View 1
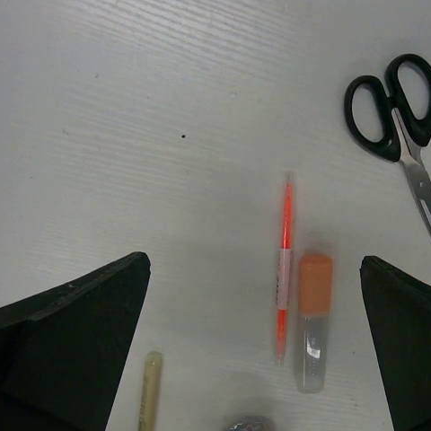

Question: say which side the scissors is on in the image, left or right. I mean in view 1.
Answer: right

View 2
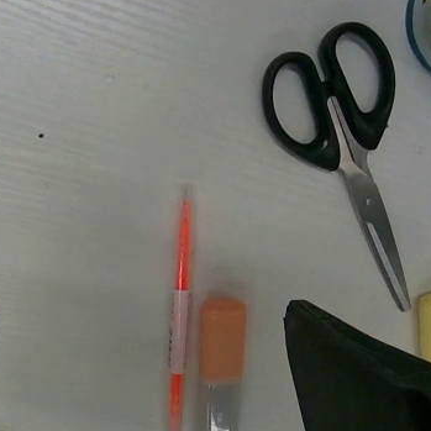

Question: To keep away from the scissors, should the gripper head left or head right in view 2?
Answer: left

